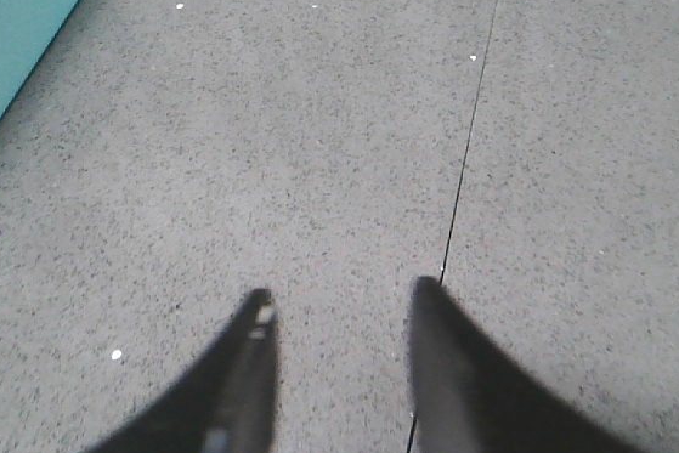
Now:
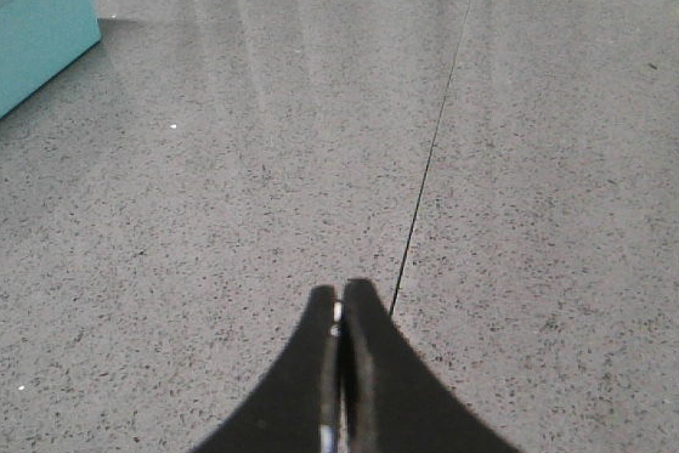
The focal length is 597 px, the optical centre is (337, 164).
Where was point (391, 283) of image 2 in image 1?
hidden
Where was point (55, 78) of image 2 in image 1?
[51, 45]
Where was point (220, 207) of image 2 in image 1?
[247, 249]
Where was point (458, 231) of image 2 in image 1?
[487, 293]
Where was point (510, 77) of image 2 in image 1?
[553, 58]
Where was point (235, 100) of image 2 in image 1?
[249, 86]
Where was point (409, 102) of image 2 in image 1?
[439, 97]
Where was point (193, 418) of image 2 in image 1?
out of view
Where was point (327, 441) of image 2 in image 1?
on the gripper
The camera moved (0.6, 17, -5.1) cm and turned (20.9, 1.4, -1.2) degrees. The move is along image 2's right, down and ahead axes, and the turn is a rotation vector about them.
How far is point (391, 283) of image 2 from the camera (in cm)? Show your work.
Same point in image 1: hidden, so can't triangulate
Estimated depth ≈ 34.6 cm
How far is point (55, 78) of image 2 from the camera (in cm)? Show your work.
Same point in image 1: (51, 45)
Lens distortion: small
Without the rotation = (51, 45) rotated by (-20.9, -1.4, 1.2) degrees = (35, 259)
Shift in y = 259 - 78 = 181 px
Pixels from centre = 259 - 164 = 95 px
Depth = (focal length × move down - pixels from centre × move ahead) / shift = (597 × 17 - 95 × (-5.1)) / 181 = (10149 - (-484.5)) / 181 = 10633.5 / 181 = 58.7 cm
